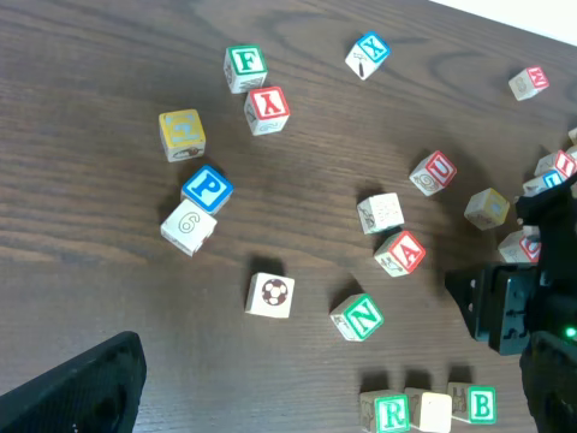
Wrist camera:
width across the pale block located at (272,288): 3.3 cm
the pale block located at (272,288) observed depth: 30.5 cm
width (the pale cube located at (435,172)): 4.1 cm
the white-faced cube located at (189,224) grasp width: 3.1 cm
